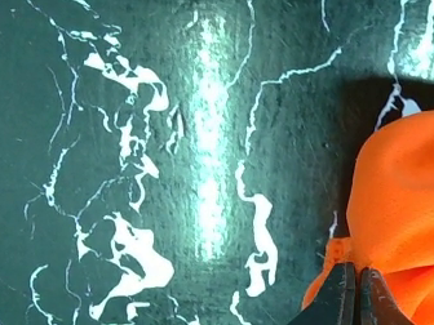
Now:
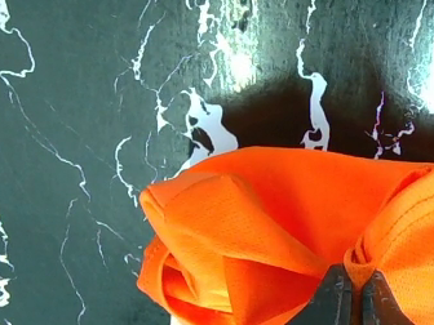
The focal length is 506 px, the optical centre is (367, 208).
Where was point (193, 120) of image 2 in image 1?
[119, 246]
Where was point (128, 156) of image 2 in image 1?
[45, 285]
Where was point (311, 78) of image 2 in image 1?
[254, 200]
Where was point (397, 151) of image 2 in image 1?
hidden
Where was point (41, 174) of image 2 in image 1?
out of view
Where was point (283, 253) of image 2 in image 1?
out of view
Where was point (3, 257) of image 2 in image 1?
out of view
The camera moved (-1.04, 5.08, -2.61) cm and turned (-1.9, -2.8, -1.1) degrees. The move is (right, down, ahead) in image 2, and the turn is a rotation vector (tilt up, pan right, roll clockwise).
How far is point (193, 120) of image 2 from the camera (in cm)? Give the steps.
Match in image 1: (119, 246)
Lens distortion: small
Without the rotation = (119, 246) rotated by (1.9, 2.8, 1.1) degrees = (149, 224)
Parallax in y = 224 - 120 = 104 px
Pixels from centre = 224 - 208 = 16 px
Depth = (focal length * move down - pixels from centre * move ahead) / parallax = (506 * 5.08 - 16 * (-2.61)) / 104 = (2570.48 - (-41.76)) / 104 = 2612.24 / 104 = 25.1 cm
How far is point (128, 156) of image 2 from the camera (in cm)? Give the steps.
Match in image 1: (45, 285)
Lens distortion: too large to triangulate
Estimated depth ≈ 25.6 cm
